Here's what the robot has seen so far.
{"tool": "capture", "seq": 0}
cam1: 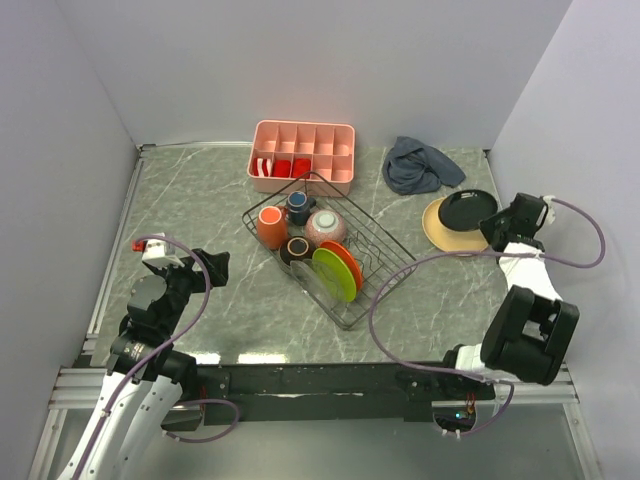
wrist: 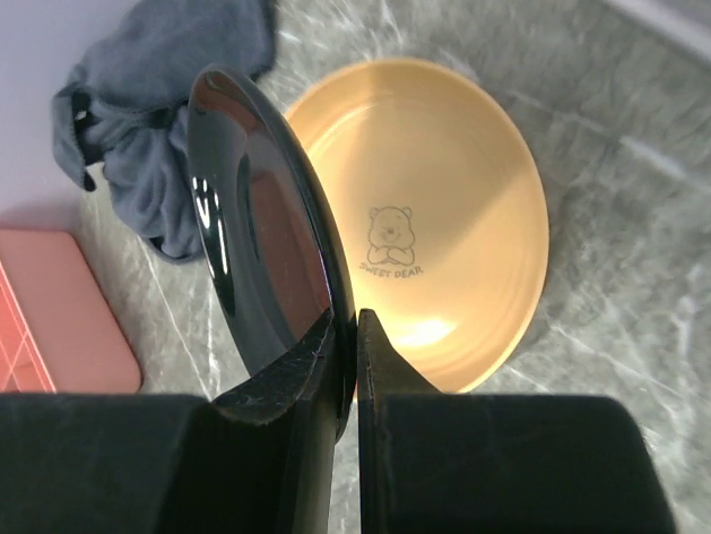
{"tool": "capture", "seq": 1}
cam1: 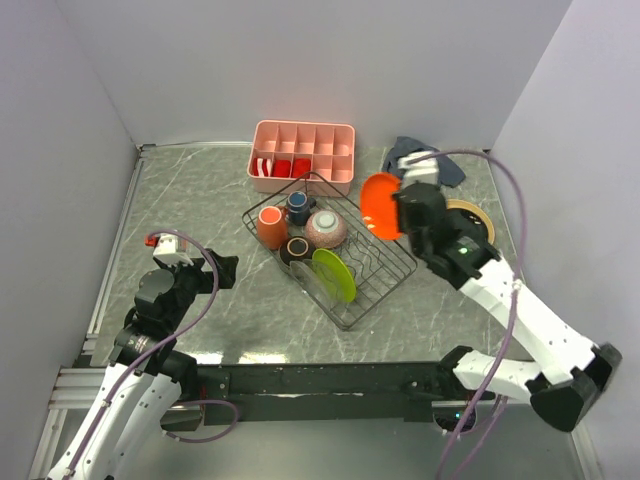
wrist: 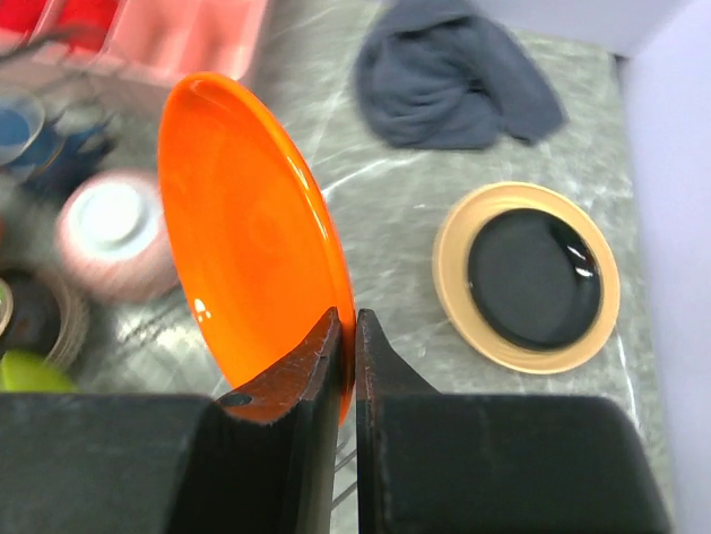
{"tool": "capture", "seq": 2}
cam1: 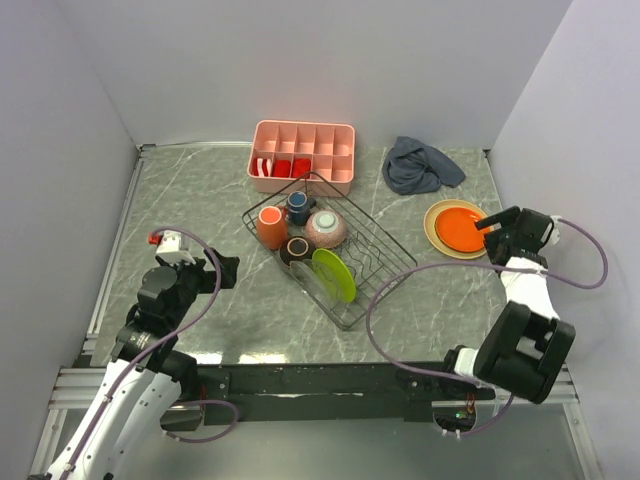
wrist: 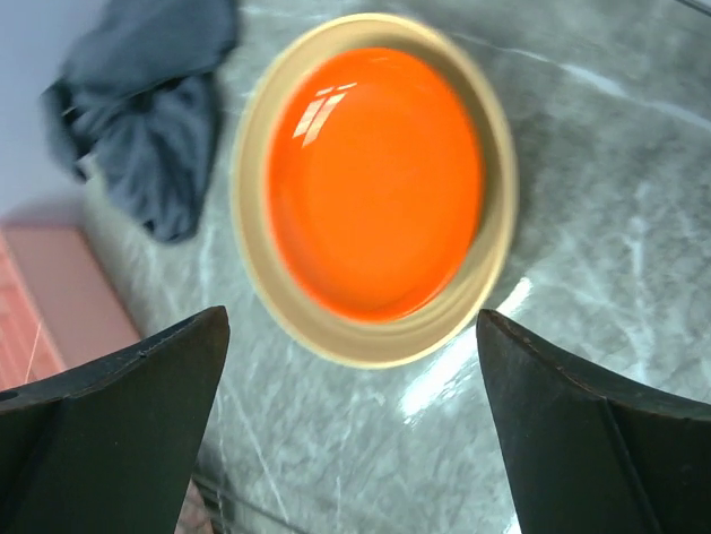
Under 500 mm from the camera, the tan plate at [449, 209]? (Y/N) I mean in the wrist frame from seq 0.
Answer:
Y
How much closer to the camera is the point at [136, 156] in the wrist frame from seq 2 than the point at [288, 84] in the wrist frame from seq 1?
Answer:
117 mm
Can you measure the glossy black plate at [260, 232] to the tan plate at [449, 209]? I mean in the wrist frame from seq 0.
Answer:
112 mm
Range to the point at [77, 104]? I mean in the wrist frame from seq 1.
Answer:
451 mm
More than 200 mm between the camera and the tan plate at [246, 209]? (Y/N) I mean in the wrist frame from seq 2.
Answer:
Y
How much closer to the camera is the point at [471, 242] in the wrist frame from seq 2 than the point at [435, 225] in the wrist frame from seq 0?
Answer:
46 mm
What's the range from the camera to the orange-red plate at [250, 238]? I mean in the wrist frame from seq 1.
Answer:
203 mm
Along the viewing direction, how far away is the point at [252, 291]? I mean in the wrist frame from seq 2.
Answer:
367 mm
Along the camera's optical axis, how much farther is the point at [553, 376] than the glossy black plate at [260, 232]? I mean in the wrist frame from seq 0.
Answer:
33 mm
